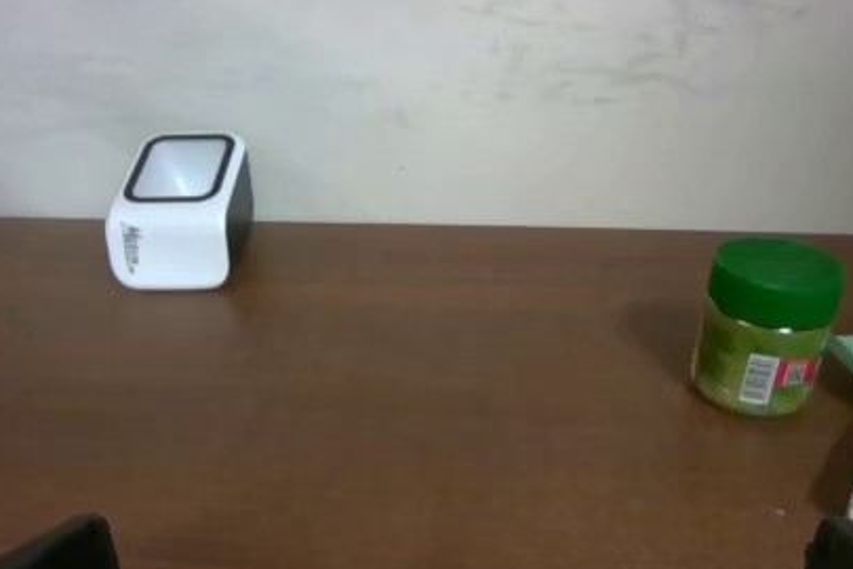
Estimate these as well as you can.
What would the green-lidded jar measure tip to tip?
9.9 cm
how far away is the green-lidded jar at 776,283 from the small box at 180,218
39.9 cm
